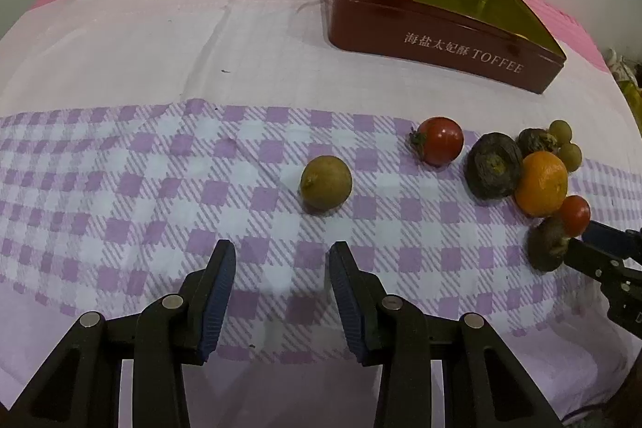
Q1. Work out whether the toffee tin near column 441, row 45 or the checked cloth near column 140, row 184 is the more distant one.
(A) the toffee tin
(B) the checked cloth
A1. (A) the toffee tin

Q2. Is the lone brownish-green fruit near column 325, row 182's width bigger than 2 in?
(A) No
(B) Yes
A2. (A) No

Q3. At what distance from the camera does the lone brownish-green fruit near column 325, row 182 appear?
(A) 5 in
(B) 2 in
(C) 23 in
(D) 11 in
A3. (A) 5 in

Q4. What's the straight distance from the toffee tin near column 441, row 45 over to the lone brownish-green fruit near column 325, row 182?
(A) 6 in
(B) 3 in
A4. (A) 6 in

